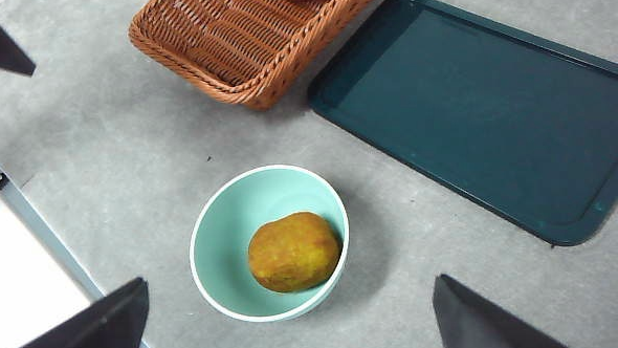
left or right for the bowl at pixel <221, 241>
left

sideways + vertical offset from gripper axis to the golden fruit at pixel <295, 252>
right: 0.3 centimeters / down: 10.1 centimeters

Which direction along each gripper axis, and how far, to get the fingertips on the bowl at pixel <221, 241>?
left: 5.8 centimeters / down: 11.7 centimeters / forward: 23.8 centimeters

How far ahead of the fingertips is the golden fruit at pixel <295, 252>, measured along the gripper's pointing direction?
about 19.3 centimeters

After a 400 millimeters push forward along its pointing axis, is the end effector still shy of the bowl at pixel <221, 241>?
no

